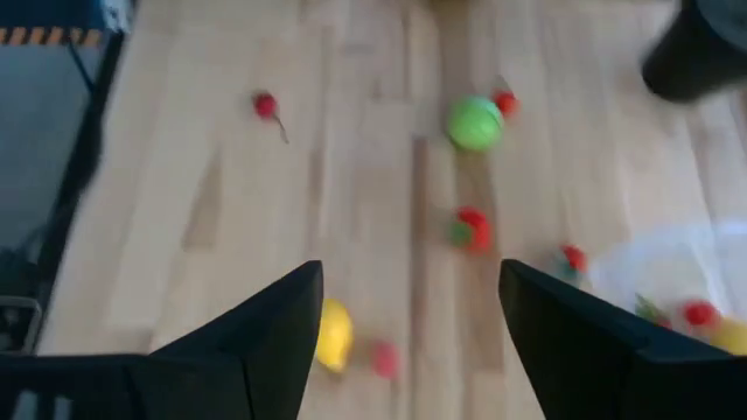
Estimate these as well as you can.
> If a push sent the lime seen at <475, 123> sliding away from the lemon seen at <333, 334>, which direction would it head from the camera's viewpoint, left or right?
right
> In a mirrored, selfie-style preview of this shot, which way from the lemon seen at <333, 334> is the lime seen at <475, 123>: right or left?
left
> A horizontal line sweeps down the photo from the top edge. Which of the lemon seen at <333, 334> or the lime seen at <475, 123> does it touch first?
the lime
